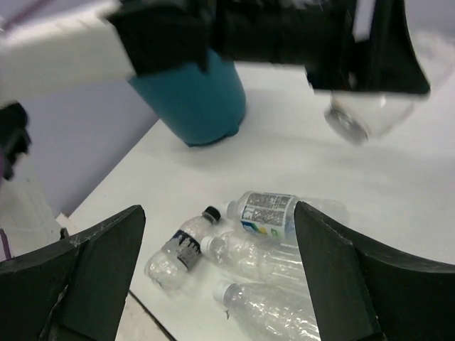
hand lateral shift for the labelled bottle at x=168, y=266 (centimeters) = left: 8.8
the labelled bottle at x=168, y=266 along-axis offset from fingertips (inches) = 3.4
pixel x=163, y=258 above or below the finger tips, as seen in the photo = below
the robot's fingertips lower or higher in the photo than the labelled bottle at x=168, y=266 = higher
